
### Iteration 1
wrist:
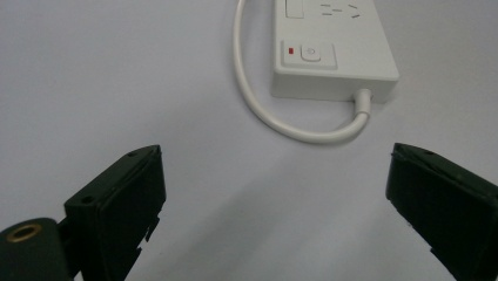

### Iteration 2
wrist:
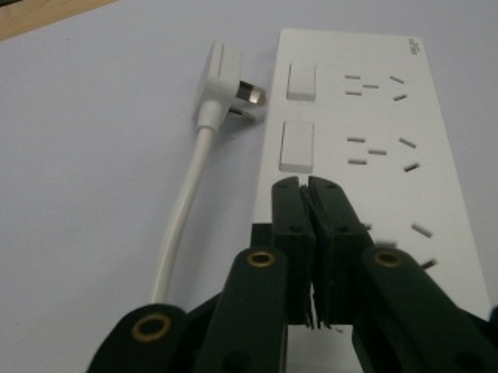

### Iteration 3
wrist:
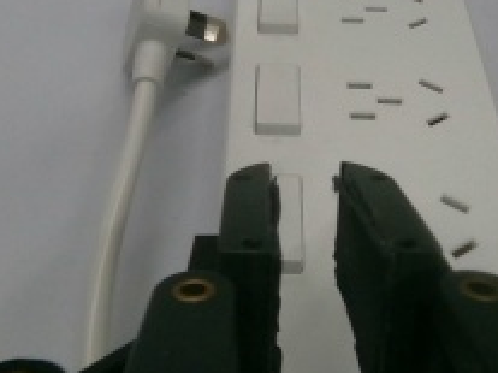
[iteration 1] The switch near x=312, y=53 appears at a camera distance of 0.177 m.
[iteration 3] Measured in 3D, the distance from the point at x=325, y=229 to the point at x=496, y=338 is 0.081 m.
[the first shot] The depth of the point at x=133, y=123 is 0.176 m.
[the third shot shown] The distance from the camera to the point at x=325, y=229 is 0.142 m.
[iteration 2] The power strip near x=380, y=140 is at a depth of 0.151 m.
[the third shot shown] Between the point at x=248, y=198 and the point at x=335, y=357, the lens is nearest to the point at x=248, y=198.
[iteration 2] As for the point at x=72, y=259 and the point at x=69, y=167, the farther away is the point at x=69, y=167.
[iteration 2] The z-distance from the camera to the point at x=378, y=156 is 0.146 m.
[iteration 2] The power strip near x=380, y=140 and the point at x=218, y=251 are 0.089 m apart.
